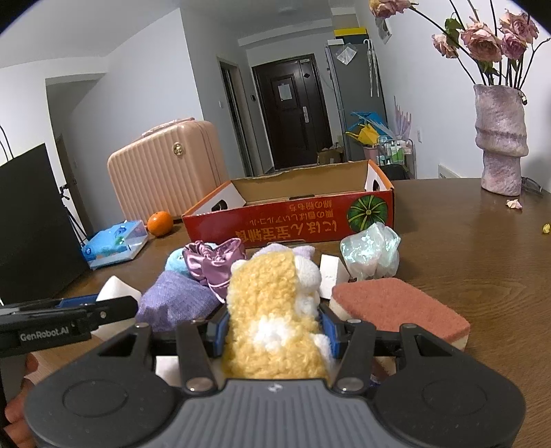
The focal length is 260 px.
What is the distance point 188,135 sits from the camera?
497mm

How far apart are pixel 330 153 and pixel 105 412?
4.295m

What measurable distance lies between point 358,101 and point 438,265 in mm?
2831

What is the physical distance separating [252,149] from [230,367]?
407.0 centimetres

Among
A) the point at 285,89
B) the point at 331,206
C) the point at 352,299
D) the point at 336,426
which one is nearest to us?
the point at 336,426

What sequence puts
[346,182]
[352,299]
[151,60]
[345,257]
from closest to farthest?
[352,299]
[345,257]
[346,182]
[151,60]

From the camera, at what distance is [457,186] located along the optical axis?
465 mm

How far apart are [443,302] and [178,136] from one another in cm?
56.1

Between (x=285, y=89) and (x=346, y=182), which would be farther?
(x=285, y=89)

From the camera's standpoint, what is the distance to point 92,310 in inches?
5.13

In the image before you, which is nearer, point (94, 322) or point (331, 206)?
point (94, 322)

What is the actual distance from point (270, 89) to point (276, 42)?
3.183 feet

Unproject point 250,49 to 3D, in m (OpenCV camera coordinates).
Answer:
(-0.468, -3.653, 3.628)

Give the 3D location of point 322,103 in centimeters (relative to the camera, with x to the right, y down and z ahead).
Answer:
(82.3, -257.9, 398.4)

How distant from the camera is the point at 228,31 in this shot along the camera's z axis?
2.975m

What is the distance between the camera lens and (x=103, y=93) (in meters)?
2.419

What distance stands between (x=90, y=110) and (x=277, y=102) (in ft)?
10.454

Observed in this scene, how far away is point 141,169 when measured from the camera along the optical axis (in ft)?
1.809

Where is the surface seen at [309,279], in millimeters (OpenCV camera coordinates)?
(16, 15, 123)

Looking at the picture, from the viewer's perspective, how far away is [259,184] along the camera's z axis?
573mm

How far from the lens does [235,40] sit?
3294mm

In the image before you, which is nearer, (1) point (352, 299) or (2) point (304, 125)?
(1) point (352, 299)

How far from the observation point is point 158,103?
2425 mm
